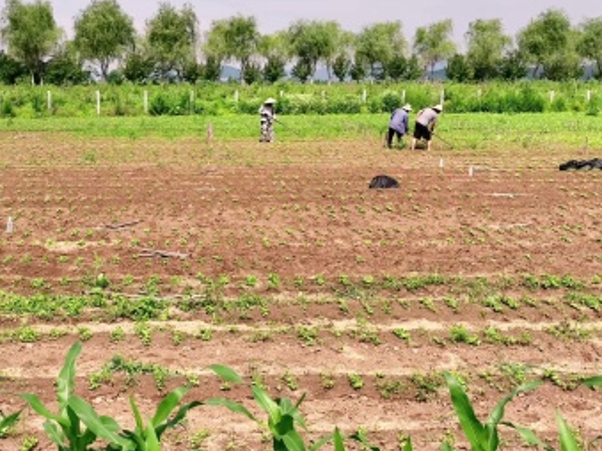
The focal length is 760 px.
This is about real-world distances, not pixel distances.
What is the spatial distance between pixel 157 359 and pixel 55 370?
2.40 ft

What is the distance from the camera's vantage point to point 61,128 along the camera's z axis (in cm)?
2416

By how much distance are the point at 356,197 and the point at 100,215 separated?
404cm

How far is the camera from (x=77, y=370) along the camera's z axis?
17.3 ft

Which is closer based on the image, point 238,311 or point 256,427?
point 256,427

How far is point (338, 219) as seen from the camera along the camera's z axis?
10567 mm

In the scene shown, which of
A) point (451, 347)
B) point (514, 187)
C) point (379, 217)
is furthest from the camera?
point (514, 187)

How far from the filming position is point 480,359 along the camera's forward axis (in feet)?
19.1

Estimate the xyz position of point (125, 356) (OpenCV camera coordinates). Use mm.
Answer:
(-1317, 978, 5605)

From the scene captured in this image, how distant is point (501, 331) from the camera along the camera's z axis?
6.40m

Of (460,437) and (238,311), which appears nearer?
(460,437)

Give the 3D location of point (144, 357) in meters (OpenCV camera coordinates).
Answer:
(-1.16, 0.98, 5.58)

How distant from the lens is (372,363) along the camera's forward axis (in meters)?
5.65

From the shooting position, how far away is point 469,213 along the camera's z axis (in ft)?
36.1

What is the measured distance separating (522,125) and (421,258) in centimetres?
1846

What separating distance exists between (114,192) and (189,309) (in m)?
6.27

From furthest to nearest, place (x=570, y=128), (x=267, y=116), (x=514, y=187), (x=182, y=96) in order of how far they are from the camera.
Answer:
1. (x=182, y=96)
2. (x=570, y=128)
3. (x=267, y=116)
4. (x=514, y=187)

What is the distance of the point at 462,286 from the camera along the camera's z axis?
7.56 m

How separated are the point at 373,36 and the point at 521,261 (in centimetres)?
6939

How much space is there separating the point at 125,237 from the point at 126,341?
12.0ft

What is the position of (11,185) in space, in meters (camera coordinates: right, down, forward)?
(-5.07, -0.70, 12.90)

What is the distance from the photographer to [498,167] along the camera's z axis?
15583 mm

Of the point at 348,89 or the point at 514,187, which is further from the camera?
the point at 348,89
